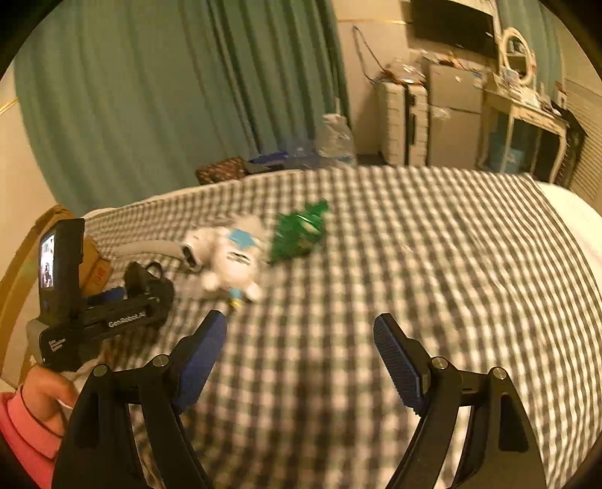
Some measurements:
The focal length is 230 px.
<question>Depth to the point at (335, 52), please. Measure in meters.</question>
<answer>about 1.174 m</answer>
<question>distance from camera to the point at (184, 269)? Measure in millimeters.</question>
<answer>about 250 mm</answer>
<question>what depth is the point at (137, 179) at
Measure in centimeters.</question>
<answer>about 79.3 cm</answer>
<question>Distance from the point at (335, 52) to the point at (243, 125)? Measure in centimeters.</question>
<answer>about 93.1 cm</answer>
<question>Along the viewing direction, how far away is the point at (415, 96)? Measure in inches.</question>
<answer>about 38.8 in</answer>
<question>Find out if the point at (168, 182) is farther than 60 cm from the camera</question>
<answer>yes</answer>
